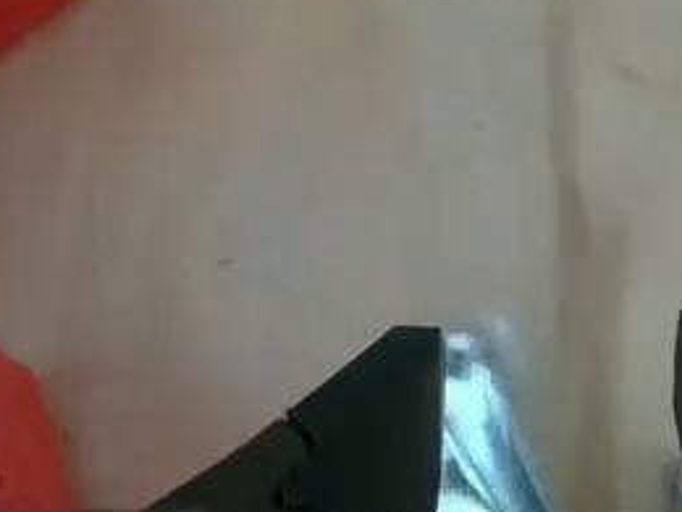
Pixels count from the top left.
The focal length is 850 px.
The spot at (150, 334) has a depth from the camera of 17.5 cm.
The estimated depth of the spot at (455, 413) from the camera is 15.6 cm.
The depth at the spot at (615, 122) is 16.5 cm.
From the spot at (358, 74) to the spot at (45, 87) it is 6.6 cm.
The spot at (358, 74) appears at a camera distance of 17.6 cm.
The spot at (342, 229) is at a depth of 17.1 cm.
From the camera's viewpoint, the closer of the spot at (45, 87) and the spot at (491, 494) is the spot at (491, 494).
The Euclidean distance from the spot at (150, 334) to the spot at (342, 229) measures 4.2 cm.
